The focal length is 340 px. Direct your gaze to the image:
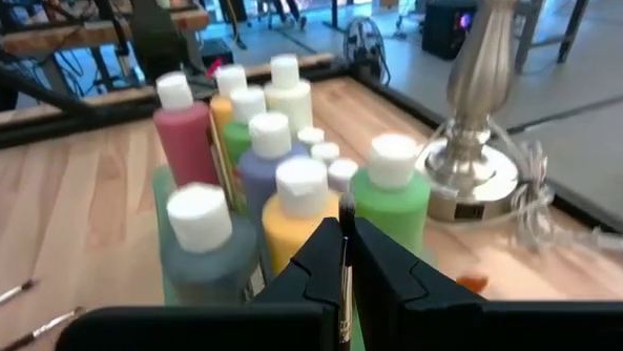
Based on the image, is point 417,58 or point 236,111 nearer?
point 236,111

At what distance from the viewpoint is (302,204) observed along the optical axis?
0.578ft

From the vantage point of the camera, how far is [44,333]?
29.7 cm

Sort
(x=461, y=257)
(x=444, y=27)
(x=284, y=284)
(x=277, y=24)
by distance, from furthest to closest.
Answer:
(x=277, y=24) → (x=444, y=27) → (x=461, y=257) → (x=284, y=284)

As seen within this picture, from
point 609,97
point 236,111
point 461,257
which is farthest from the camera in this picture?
point 609,97

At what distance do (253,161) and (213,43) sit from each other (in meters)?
2.501

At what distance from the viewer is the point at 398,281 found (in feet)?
0.213

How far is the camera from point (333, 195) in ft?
0.613

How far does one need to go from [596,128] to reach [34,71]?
3100 millimetres

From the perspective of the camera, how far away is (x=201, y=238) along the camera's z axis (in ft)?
0.534

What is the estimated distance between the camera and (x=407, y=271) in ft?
0.225

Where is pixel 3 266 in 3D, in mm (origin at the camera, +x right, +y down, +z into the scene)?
(-324, 96, 364)

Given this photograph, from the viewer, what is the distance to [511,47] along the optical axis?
1.008 feet

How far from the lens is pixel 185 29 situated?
150.8cm

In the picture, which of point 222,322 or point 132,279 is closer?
point 222,322

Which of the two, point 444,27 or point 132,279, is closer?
point 132,279

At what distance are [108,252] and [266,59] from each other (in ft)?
11.428

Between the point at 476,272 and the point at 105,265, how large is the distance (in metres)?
0.371

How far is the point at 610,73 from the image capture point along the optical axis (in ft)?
9.332

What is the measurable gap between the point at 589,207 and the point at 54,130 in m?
0.786

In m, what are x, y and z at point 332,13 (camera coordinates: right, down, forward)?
(0.291, -2.228, 4.670)

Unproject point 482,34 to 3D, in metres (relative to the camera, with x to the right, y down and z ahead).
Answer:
(0.155, -0.128, 0.304)

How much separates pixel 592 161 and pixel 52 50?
2696 millimetres
